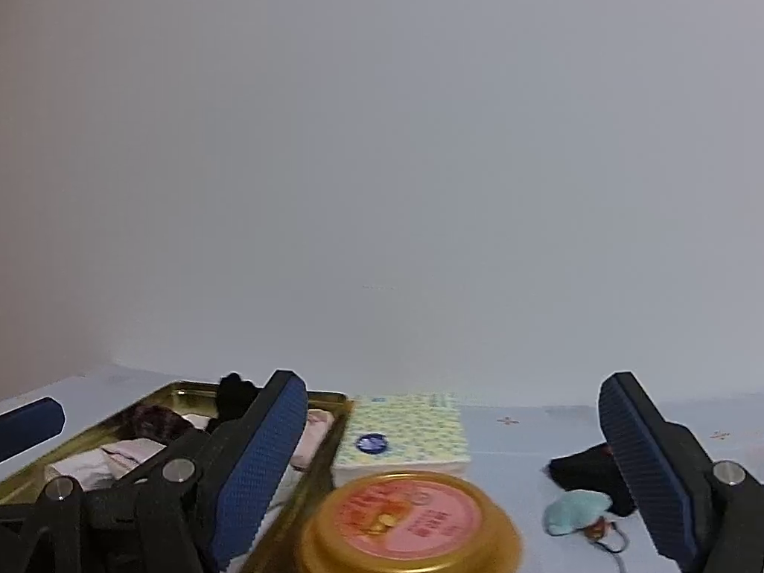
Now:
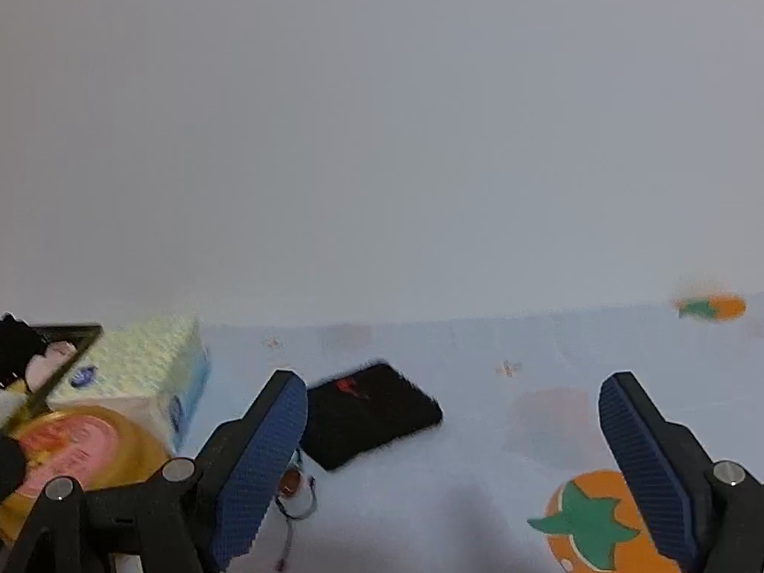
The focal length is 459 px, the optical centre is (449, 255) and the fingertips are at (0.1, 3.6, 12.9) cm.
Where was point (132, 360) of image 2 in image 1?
[424, 429]
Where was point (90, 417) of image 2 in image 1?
[425, 482]
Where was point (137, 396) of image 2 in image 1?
[455, 461]
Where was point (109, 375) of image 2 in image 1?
[406, 442]
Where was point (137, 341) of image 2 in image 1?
[413, 412]
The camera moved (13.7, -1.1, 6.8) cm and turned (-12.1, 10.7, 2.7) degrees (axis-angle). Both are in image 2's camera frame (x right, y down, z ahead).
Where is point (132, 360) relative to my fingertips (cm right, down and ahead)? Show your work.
Same point in image 1: (424, 429)
Lens distortion: too large to triangulate
Depth by eye ≈ 24.1 cm
Right of the camera ≈ -20.6 cm
Down from the camera ≈ 6.8 cm
From the fingertips = (right, down, depth) - fingertips = (-20.6, 6.8, 24.1) - (0.1, 3.6, 12.9) = (-20.7, 3.2, 11.2) cm
Between the fingers? no
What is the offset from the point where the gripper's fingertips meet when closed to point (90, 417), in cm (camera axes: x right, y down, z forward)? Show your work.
Same point in image 1: (425, 482)
Lens distortion: too large to triangulate
Depth by eye ≈ 17.8 cm
Right of the camera ≈ -19.2 cm
Down from the camera ≈ 8.7 cm
From the fingertips = (right, down, depth) - fingertips = (-19.2, 8.7, 17.8) - (0.1, 3.6, 12.9) = (-19.3, 5.1, 4.9) cm
Between the fingers? no
